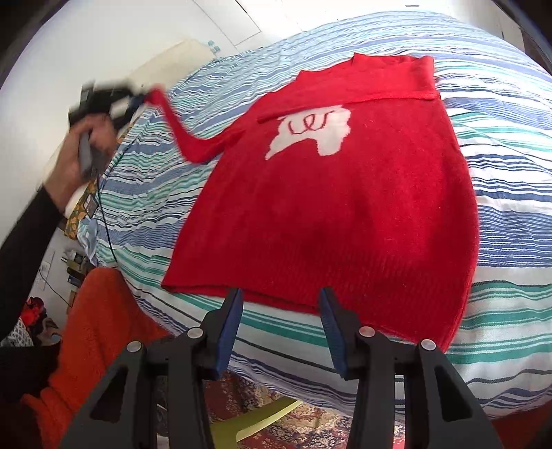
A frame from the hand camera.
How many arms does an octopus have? An octopus has eight arms.
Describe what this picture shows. A red garment with a white patch lies spread out on a striped bed cover, while a hand holds a device near one of its sleeves and dark gripper fingers show at the bottom.
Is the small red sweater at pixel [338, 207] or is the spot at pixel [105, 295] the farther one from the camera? the spot at pixel [105, 295]
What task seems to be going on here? Laying out or folding clothing
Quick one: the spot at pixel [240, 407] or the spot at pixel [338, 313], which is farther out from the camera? the spot at pixel [240, 407]
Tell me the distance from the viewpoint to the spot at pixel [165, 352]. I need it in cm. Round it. about 6 cm
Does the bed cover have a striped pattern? Yes, the bed cover has wavy stripes.
